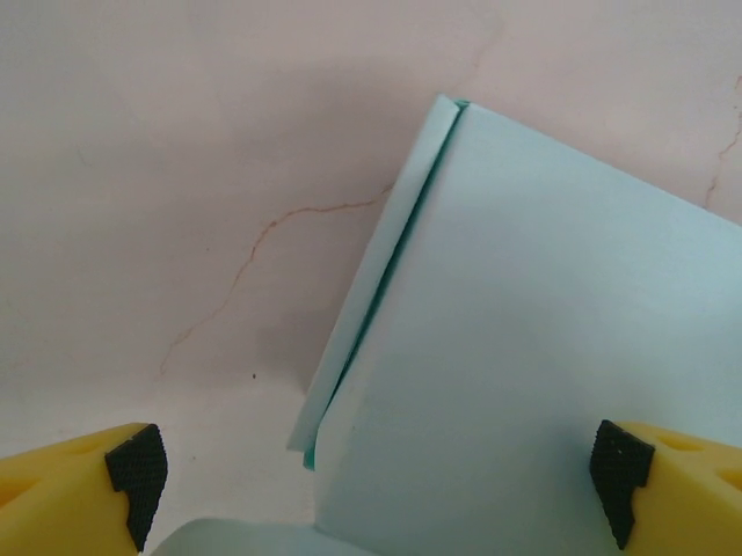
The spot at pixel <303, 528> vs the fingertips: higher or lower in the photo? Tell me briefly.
The spot at pixel <303, 528> is lower in the photo.
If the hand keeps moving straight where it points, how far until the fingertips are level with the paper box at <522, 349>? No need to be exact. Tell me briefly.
16 mm forward.
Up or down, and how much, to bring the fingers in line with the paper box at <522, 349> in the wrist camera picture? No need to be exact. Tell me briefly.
You need 13 mm up.
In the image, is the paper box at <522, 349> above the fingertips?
Yes.
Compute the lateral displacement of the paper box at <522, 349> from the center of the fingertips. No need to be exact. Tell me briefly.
Just about 32 mm right.
